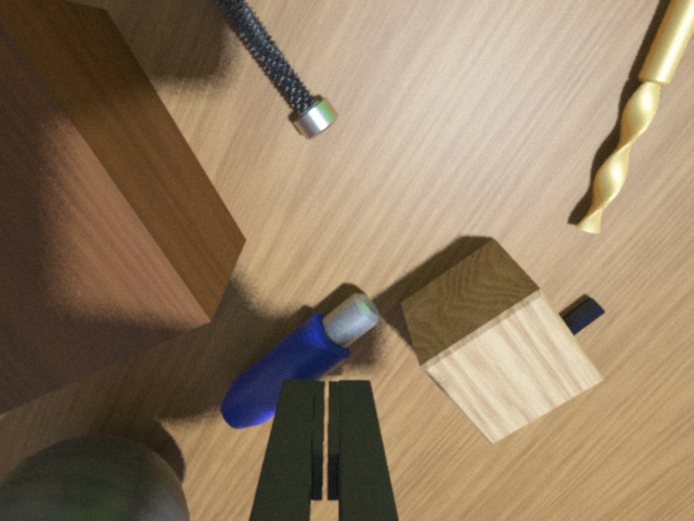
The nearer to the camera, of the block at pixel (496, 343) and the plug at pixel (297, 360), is the block.
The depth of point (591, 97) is 10.9 cm.
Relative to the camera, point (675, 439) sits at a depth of 15.6 cm.
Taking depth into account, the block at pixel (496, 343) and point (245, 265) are 6.7 cm apart.
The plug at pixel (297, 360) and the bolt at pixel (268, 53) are 7.4 cm apart.
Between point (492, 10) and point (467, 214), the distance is 4.7 cm.
